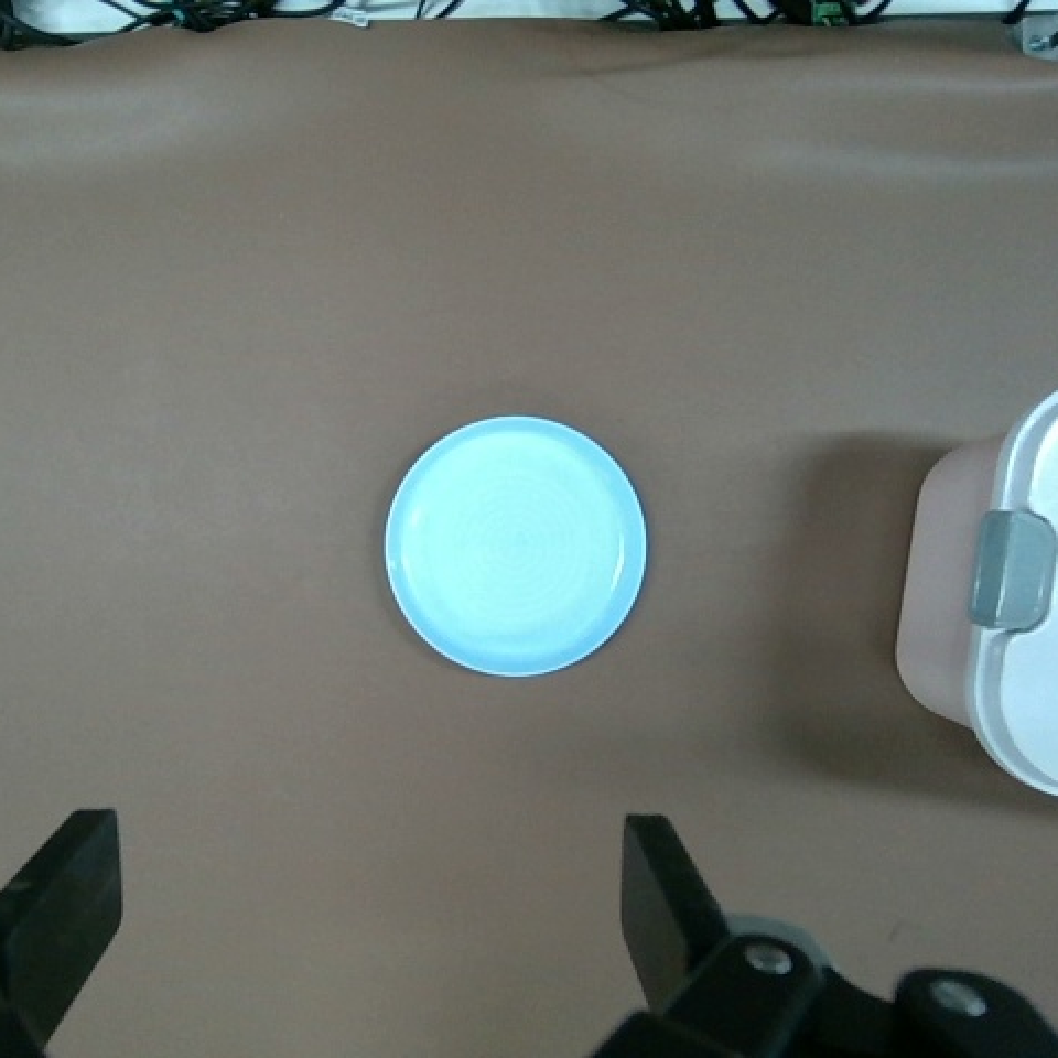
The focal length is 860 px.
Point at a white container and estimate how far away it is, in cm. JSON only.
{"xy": [1012, 605], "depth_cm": 46.4}
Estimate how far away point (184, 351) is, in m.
0.640
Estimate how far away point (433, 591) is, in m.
0.625
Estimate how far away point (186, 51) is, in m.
0.644
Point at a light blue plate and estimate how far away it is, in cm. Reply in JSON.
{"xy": [516, 527], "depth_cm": 62.5}
